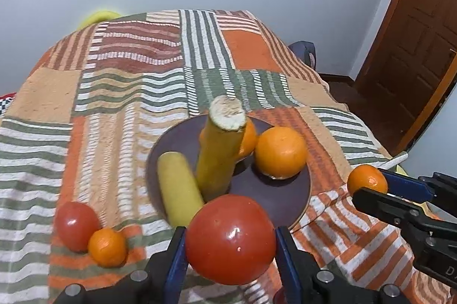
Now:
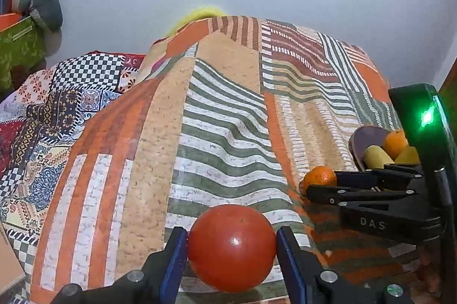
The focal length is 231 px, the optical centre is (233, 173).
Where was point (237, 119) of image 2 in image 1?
[24, 172]
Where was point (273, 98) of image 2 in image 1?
[83, 121]
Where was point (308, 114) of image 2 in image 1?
[116, 127]
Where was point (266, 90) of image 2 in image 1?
[77, 114]
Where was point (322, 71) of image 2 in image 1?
[165, 58]
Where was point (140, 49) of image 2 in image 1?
hidden
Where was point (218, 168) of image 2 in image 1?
[5, 228]
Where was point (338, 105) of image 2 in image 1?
[165, 99]
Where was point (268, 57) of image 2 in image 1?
[90, 71]
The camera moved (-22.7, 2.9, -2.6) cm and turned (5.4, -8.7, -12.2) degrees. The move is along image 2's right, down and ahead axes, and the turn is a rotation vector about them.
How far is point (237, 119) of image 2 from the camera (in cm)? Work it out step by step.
Match in image 1: (24, 172)
Lens distortion: too large to triangulate
Depth ≈ 26.1 cm
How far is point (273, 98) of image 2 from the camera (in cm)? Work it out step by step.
Match in image 1: (83, 121)
Lens distortion: too large to triangulate
Depth ≈ 35.3 cm
